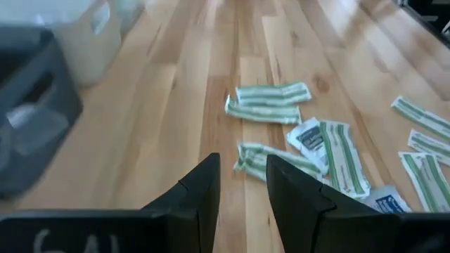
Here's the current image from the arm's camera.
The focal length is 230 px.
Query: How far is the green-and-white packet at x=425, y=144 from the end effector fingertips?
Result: 25.2cm.
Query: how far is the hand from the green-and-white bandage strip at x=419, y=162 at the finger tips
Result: 22.6cm.
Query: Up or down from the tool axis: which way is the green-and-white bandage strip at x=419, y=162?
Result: Down.
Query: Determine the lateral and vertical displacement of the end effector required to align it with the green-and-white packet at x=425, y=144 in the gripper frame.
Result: Right by 20.9cm, then down by 4.6cm.
